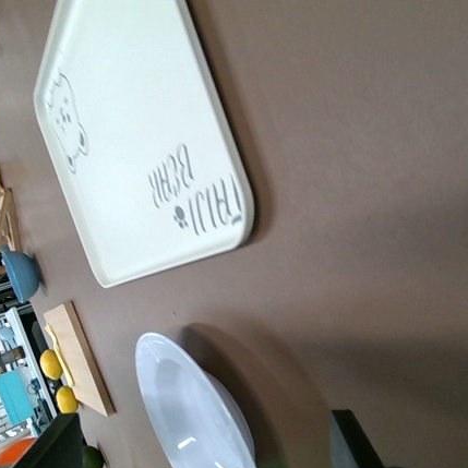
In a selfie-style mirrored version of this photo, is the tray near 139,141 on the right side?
yes
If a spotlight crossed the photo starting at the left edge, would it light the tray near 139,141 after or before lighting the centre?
before
